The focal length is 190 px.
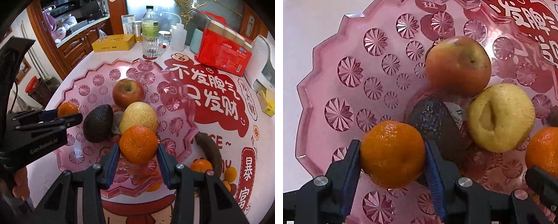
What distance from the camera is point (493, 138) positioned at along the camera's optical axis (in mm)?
164

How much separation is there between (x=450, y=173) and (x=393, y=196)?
80 mm

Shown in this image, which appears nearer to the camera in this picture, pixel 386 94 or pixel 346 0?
pixel 386 94

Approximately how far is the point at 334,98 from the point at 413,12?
0.425 feet

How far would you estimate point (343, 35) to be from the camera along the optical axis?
0.518 feet

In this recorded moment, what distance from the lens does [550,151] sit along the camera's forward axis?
0.12 m

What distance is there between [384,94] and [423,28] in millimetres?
90

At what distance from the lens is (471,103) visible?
0.619ft

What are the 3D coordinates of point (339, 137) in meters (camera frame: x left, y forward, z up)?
(0.065, 0.144, -0.021)

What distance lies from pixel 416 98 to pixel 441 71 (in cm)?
5.0

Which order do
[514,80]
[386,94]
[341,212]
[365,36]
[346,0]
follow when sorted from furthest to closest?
[346,0], [514,80], [386,94], [365,36], [341,212]

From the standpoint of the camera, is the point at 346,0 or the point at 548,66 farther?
the point at 346,0

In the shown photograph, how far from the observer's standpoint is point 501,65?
0.22 metres

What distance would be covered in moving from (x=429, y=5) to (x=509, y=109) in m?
0.14

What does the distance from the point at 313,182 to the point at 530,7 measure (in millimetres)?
508

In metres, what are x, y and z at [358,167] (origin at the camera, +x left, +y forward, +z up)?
(0.033, 0.100, -0.031)

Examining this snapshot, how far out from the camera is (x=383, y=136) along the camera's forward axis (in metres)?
0.10

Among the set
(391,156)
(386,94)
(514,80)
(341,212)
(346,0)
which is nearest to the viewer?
(341,212)

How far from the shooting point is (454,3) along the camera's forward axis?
0.657ft

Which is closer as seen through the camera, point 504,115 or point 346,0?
point 504,115

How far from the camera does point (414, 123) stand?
6.36 inches

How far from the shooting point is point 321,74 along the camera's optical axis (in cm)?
14.2

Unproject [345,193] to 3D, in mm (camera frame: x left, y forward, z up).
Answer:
(31, 73, -36)
